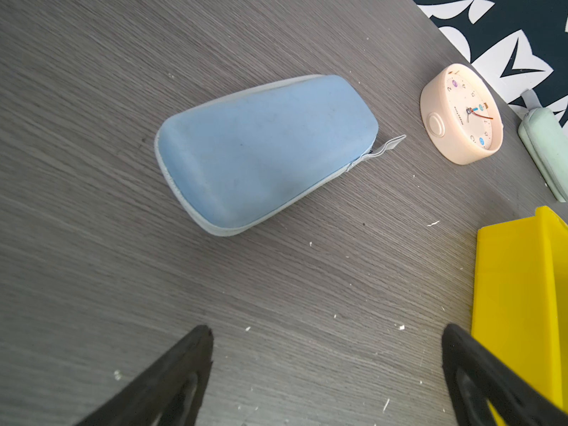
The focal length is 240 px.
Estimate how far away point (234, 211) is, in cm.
13.5
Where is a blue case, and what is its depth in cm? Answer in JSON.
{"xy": [250, 149], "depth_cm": 14.9}
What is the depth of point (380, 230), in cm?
23.5
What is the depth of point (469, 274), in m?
0.284
